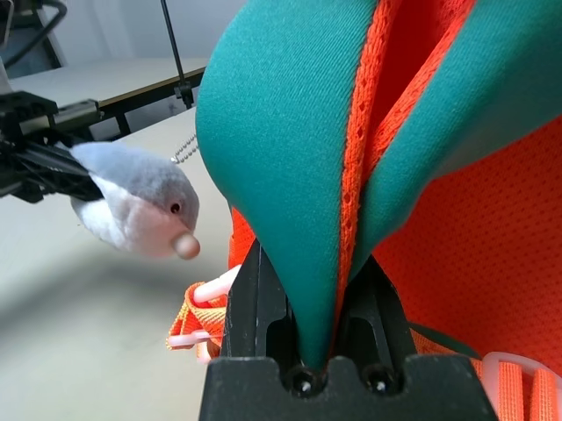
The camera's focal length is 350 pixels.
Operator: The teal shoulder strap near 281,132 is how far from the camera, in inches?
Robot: 2.8
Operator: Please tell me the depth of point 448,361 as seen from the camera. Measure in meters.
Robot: 0.064
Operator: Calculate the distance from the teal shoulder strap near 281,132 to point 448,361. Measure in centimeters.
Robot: 5.5
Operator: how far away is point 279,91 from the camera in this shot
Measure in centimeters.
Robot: 7.2
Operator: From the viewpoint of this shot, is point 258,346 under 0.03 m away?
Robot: nope
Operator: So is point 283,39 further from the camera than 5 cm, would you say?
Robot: yep
